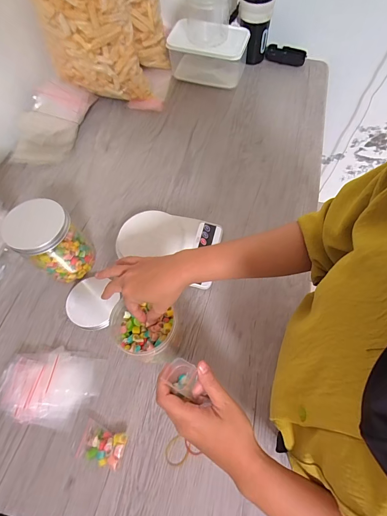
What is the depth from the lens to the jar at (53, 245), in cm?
47.7
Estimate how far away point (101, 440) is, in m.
0.393
